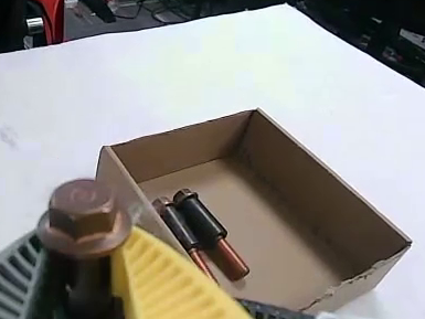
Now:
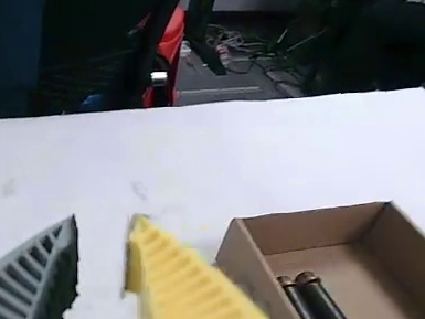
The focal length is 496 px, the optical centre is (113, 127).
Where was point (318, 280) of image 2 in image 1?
[195, 196]
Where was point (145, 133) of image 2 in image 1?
[12, 76]
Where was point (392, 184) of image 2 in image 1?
[262, 96]
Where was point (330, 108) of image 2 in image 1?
[201, 31]
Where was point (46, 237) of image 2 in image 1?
on the gripper
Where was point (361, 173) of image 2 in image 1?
[233, 89]
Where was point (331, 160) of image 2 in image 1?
[204, 80]
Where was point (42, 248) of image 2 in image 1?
on the gripper
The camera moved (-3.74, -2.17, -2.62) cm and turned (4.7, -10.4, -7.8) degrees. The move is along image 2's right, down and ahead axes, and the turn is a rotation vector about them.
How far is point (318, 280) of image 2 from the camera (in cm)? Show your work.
Match in image 1: (195, 196)
Lens distortion: small
Corrected for the turn = (195, 196) rotated by (-4.7, 10.4, 7.8) degrees = (279, 260)
Shift in x = 279 - 318 = -39 px
Pixels from centre = 279 - 113 = 166 px
Depth = (focal length * move right - pixels from centre * move ahead) / shift = (496 * (-3.74) - 166 * (-2.62)) / (-39) = (-1855.04 - (-434.92)) / (-39) = -1420.12 / (-39) = 36.4 cm
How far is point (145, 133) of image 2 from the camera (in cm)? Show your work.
Match in image 1: (12, 76)
Lens distortion: small
Corrected for the turn = (12, 76) rotated by (-4.7, 10.4, 7.8) degrees = (108, 111)
Shift in x = 108 - 145 = -37 px
Pixels from centre = 108 - 113 = -5 px
Depth = (focal length * move right - pixels from centre * move ahead) / shift = (496 * (-3.74) - (-5) * (-2.62)) / (-37) = (-1855.04 - 13.1) / (-37) = -1868.14 / (-37) = 50.5 cm
